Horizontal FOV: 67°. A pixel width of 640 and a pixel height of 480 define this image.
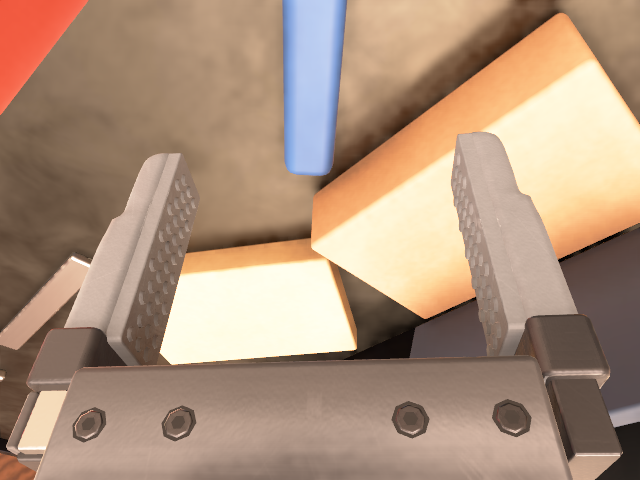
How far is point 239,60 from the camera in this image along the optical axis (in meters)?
0.26

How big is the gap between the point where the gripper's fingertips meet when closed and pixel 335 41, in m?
0.13

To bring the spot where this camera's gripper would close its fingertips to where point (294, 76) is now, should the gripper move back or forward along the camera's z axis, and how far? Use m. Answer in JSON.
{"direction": "forward", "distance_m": 0.118}

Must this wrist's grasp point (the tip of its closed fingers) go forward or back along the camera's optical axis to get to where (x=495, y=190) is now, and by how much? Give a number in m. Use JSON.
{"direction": "back", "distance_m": 0.025}

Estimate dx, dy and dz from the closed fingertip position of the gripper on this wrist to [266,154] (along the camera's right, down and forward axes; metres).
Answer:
(-0.034, -0.036, 0.184)

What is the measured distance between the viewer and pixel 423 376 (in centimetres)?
6.8

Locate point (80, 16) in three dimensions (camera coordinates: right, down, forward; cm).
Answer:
(-12.2, -11.4, 24.8)

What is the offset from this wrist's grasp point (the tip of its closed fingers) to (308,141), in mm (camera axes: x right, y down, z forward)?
(-6, -37, 148)

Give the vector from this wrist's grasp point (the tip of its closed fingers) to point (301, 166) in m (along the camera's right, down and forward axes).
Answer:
(-0.011, -0.025, 0.162)

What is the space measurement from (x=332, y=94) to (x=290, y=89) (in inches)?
0.87

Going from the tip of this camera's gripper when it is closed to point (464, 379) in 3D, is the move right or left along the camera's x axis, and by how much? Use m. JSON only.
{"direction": "right", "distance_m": 0.020}

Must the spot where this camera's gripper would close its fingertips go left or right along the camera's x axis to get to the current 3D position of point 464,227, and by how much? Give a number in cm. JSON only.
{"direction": "right", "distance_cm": 3.5}

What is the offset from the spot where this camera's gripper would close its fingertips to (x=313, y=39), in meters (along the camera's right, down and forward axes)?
(-0.003, -0.076, 0.102)

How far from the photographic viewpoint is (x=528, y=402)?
0.210 ft

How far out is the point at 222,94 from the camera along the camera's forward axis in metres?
0.28

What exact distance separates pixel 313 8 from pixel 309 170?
3.80 inches

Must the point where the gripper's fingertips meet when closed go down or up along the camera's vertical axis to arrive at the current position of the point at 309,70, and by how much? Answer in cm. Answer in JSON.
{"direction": "up", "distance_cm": 6.6}

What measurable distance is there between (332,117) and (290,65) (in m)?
0.04

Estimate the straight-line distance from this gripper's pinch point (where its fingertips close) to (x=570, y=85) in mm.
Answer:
149

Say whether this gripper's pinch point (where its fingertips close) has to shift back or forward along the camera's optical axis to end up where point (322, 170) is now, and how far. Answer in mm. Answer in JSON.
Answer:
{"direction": "forward", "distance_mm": 165}
